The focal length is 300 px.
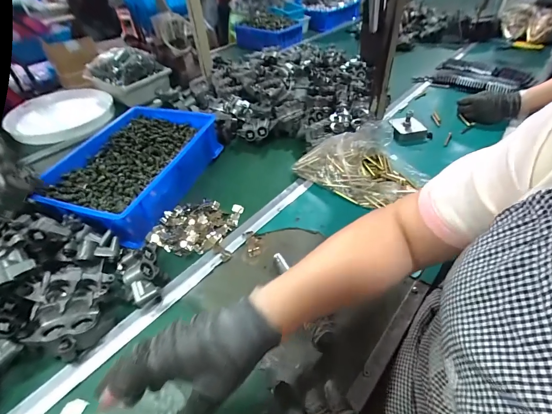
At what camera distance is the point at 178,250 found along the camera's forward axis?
542mm

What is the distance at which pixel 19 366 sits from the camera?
398mm

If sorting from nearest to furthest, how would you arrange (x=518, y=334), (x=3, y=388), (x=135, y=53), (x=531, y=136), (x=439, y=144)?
1. (x=518, y=334)
2. (x=531, y=136)
3. (x=3, y=388)
4. (x=439, y=144)
5. (x=135, y=53)

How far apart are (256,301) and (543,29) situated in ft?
5.50

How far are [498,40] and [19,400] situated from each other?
1883 millimetres

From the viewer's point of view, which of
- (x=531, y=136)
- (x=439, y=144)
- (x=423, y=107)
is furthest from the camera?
(x=423, y=107)

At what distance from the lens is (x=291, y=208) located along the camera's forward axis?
1.928ft

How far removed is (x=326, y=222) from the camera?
566 millimetres

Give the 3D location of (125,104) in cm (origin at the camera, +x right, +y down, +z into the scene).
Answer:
(-52.8, -35.8, 103.9)

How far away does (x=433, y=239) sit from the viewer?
31.2 centimetres

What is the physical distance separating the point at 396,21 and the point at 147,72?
78.4 cm

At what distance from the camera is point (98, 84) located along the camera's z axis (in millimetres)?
1015

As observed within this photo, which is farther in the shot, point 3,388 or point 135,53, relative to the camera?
point 135,53

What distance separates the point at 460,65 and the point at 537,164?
1035 millimetres

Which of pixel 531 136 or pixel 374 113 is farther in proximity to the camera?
pixel 374 113

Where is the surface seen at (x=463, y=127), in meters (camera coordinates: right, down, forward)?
(0.486, -0.206, 0.772)

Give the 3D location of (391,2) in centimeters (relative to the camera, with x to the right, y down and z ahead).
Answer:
(22.9, -40.4, 58.6)

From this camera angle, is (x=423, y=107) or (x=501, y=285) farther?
(x=423, y=107)

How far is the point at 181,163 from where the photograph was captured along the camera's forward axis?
2.127 feet

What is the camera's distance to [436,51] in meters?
1.35

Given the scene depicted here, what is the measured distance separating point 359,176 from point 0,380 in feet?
2.12

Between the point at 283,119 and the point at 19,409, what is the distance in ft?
2.39

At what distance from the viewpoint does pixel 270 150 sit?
776 mm
